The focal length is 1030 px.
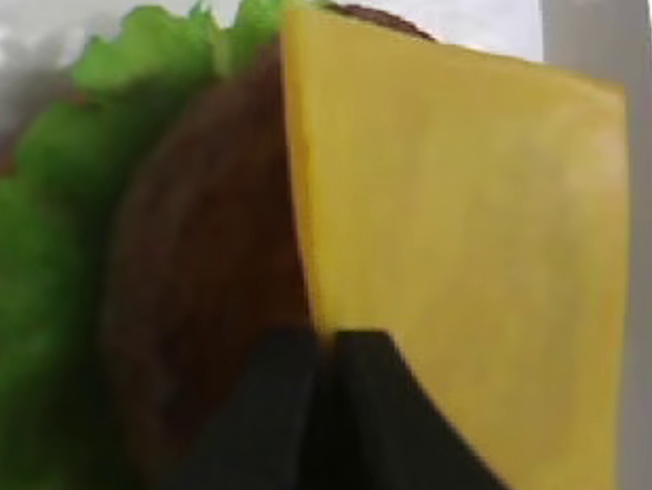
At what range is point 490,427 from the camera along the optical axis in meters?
0.16

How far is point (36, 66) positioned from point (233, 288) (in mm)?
53

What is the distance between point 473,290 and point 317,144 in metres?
0.04

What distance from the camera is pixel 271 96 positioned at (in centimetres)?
14.6

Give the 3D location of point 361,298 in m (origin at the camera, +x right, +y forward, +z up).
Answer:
(0.005, 0.136, -0.007)

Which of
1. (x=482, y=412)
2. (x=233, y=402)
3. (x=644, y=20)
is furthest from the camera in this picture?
(x=644, y=20)

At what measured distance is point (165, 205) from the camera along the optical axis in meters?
0.14

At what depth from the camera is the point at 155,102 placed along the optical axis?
0.15m

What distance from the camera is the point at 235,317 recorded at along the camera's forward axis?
142 mm

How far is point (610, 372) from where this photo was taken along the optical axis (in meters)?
0.18

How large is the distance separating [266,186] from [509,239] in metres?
0.04

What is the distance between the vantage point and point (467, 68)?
0.501 feet

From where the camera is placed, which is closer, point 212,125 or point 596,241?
point 212,125

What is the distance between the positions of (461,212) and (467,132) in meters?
0.01

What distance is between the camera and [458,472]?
0.09 metres

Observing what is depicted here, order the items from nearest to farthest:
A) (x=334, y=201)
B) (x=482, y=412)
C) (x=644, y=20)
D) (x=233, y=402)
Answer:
(x=233, y=402) → (x=334, y=201) → (x=482, y=412) → (x=644, y=20)

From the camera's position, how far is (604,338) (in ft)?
0.59

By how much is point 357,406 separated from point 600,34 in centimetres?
17.1

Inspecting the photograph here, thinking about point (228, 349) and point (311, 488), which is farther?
point (228, 349)

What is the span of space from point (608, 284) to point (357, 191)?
6.3 cm

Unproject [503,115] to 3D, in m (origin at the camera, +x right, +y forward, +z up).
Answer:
(0.027, 0.158, 0.020)

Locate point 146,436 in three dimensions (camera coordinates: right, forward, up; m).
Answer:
(-0.024, 0.139, -0.025)

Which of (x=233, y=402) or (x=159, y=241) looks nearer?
(x=233, y=402)
